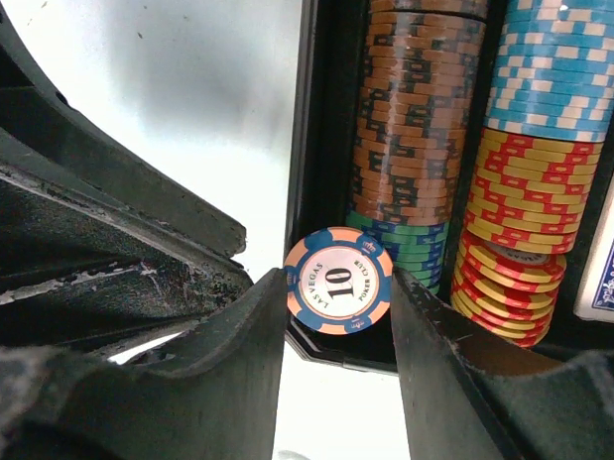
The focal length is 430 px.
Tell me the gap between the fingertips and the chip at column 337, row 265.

roughly 0.5 cm

